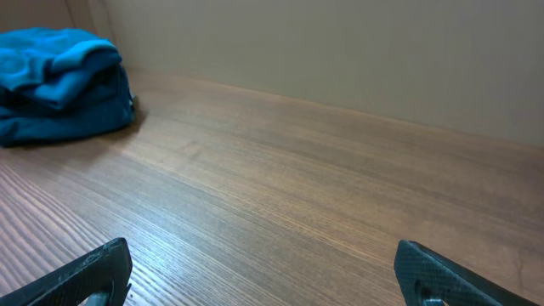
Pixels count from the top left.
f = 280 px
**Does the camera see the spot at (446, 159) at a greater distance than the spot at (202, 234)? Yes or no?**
yes

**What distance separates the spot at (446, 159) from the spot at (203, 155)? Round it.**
around 40 centimeters

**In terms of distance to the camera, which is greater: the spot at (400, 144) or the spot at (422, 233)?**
the spot at (400, 144)

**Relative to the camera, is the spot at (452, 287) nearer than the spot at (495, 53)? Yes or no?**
yes

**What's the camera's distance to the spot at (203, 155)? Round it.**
around 47 centimeters

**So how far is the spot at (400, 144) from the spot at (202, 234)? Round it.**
around 37 centimeters

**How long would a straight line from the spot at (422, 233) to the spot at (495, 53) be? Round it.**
around 35 centimeters

